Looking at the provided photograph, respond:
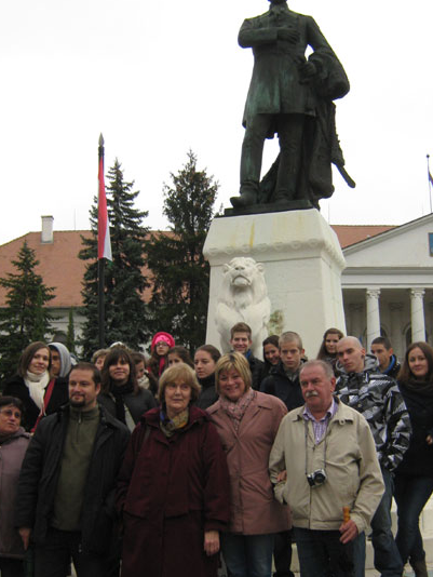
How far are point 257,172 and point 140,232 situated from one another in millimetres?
27614

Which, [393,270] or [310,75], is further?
[393,270]

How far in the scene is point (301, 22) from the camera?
7.94 meters

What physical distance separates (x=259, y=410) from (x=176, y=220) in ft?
113

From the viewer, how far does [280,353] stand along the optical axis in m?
5.10

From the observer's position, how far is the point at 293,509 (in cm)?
363

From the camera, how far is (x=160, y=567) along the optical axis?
363 cm

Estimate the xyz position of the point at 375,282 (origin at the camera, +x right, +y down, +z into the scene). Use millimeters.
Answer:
(10916, -411, 49158)

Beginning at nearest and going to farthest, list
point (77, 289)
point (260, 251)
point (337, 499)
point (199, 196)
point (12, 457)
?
1. point (337, 499)
2. point (12, 457)
3. point (260, 251)
4. point (199, 196)
5. point (77, 289)

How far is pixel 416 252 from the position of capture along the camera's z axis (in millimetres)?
49734

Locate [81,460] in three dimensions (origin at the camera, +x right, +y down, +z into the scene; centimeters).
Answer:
(-75, 96, 401)

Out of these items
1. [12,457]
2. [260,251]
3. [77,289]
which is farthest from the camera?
[77,289]

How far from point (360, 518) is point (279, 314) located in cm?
391

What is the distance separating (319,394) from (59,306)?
44.0 meters

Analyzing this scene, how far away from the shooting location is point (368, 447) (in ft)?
11.8

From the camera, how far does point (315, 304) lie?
7.15 metres

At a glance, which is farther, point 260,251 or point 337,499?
point 260,251

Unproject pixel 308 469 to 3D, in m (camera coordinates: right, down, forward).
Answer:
(0.46, 0.92, 3.60)

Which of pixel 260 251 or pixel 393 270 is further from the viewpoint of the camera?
pixel 393 270

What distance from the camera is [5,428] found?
4.34 m

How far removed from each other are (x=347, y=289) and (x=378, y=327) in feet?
11.3

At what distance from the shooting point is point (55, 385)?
15.8ft

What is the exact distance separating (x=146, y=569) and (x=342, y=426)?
4.10ft
